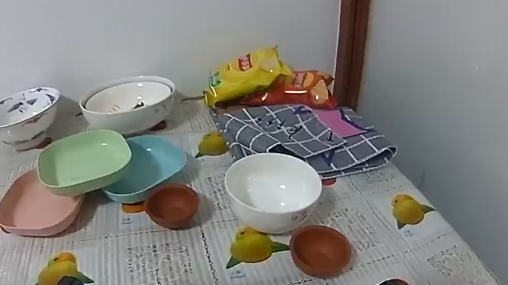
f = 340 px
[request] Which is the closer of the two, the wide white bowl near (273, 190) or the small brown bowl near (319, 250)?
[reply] the small brown bowl
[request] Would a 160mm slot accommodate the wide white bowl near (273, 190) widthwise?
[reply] yes
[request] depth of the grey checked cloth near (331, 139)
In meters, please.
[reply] 0.550m
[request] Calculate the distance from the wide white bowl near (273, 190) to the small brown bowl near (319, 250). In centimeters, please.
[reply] 10.9cm
